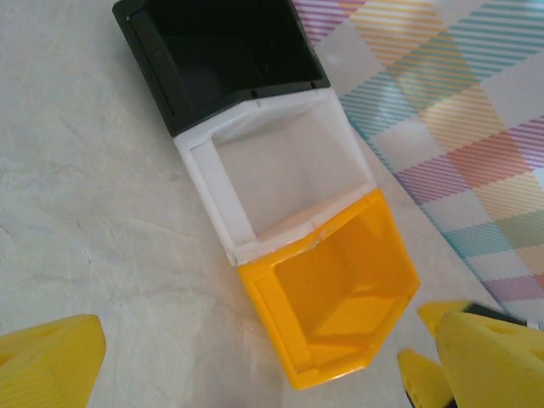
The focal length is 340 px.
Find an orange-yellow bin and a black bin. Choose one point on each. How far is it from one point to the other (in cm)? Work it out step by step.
Orange-yellow bin: at (264, 314), depth ≈ 28.4 cm
Black bin: at (144, 59), depth ≈ 27.8 cm
Gap across the image ≈ 23.8 cm
Depth gap = 28.4 − 27.8 = 0.6 cm
Straight-line distance = √(gap across the image² + depth gap²) = √(23.8² + 0.6²) = 23.8 cm
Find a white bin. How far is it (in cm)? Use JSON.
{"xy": [208, 186], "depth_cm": 27.9}
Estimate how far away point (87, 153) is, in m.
0.26
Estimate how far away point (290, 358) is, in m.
0.28
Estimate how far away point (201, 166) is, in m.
0.28
